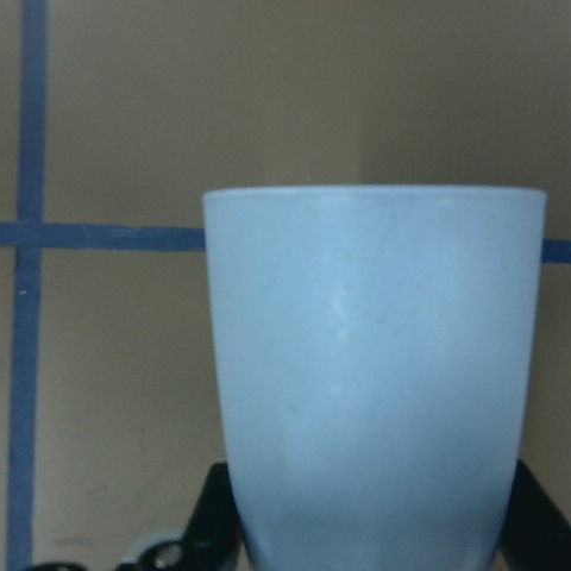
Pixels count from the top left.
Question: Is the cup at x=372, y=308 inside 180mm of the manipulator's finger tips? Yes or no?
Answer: yes

